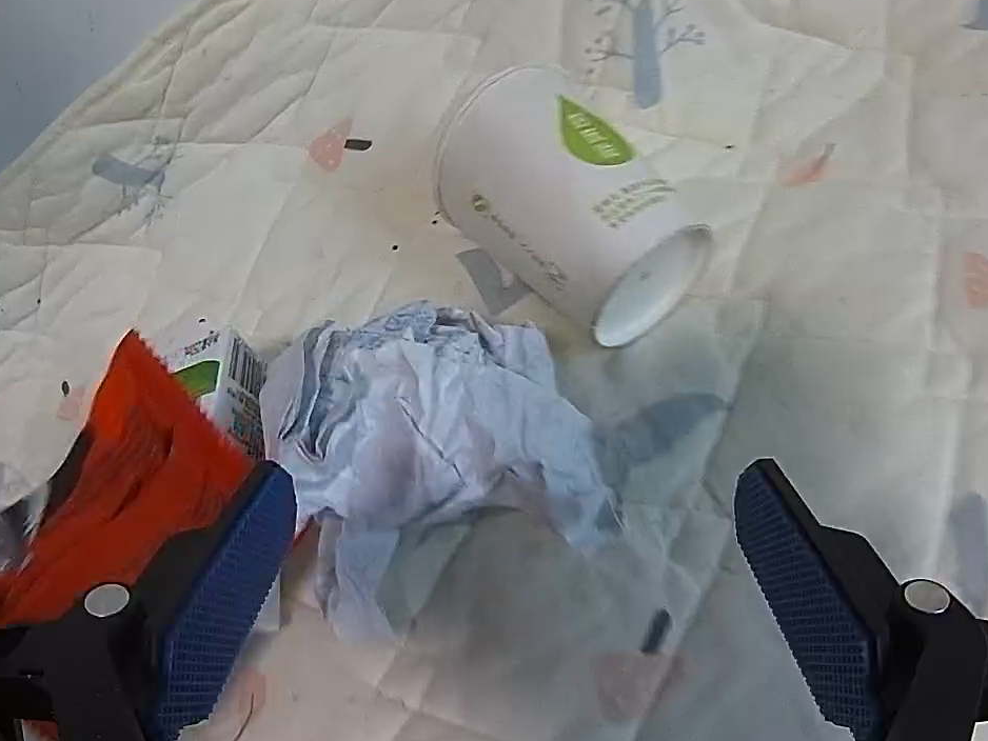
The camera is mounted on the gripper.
From this vantage point, how far off is the paper cup? 19.8 cm
Before the grasp: does the paper cup fit within a 9.8 cm grip aperture? True or false? true
From end to end, how long is the paper cup? 10.1 cm
